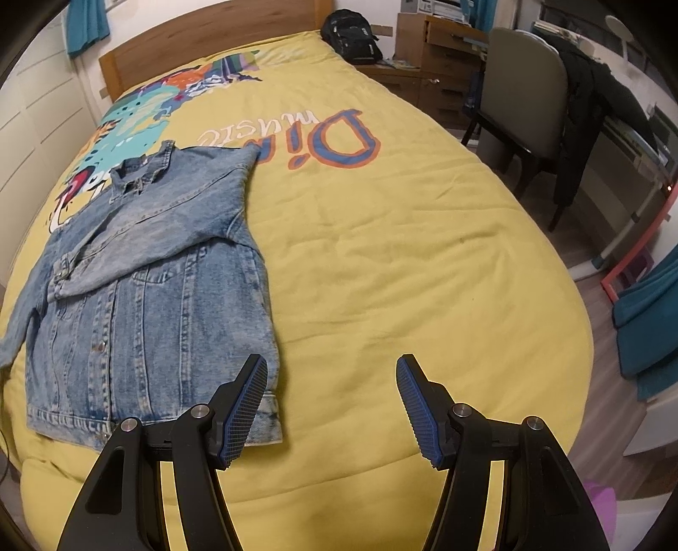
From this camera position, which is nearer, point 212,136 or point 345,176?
point 345,176

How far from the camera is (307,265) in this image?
0.28m

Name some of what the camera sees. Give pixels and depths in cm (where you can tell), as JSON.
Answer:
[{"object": "yellow bed cover", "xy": [402, 262], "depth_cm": 28.5}, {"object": "wooden headboard", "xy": [211, 47]}, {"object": "light blue denim jacket", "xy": [148, 279], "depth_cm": 27.3}, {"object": "chair", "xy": [525, 93]}, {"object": "black backpack", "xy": [352, 36]}]

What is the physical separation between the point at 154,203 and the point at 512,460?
510 millimetres

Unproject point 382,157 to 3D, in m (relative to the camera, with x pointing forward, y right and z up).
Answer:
(0.388, 0.080, 0.218)

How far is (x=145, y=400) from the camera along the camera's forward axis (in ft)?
0.67

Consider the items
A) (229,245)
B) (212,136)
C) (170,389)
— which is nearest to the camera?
(170,389)

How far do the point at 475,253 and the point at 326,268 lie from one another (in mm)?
185

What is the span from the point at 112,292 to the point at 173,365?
16.6 cm

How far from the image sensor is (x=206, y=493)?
4.2cm

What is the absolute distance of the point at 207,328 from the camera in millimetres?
245

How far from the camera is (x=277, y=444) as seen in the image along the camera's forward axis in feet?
0.67

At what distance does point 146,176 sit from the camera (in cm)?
38.1

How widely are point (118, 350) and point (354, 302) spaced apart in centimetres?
28.7

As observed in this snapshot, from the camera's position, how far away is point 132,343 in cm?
23.3

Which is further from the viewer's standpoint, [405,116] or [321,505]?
[405,116]

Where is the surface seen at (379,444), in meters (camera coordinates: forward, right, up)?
(0.201, 0.040, -0.136)

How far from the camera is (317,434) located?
20.8 centimetres
